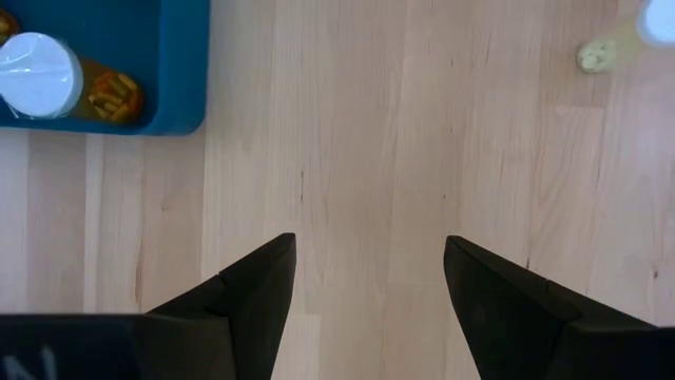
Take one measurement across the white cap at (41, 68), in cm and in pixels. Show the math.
Actual span ≈ 4.5 cm
Edge pixels: (41, 34), (41, 117)
Span in pixels = 117 - 34 = 83 px
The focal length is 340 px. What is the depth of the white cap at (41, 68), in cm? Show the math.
Distance from the camera = focal length * actual span / span in pixels = 340 * 4.5 / 83 = 18.4 cm
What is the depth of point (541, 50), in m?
0.237
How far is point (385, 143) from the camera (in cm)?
24.6
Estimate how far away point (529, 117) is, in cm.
23.9
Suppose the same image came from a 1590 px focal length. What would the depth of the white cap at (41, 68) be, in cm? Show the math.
Distance from the camera = focal length * actual span / span in pixels = 1590 * 4.5 / 83 = 86.2 cm
